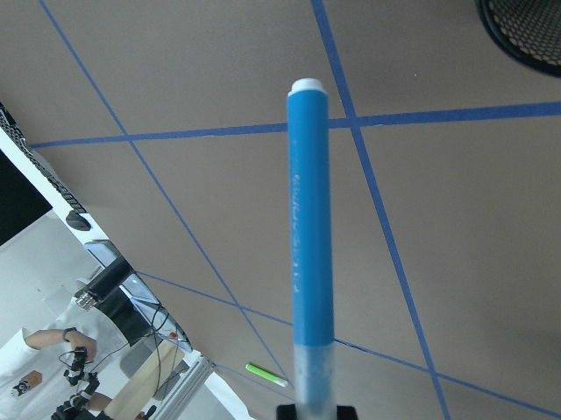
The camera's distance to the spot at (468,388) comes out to 56.1 cm.
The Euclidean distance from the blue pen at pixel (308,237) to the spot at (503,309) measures 37.0 cm.
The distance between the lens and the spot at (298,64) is 36.3 cm.
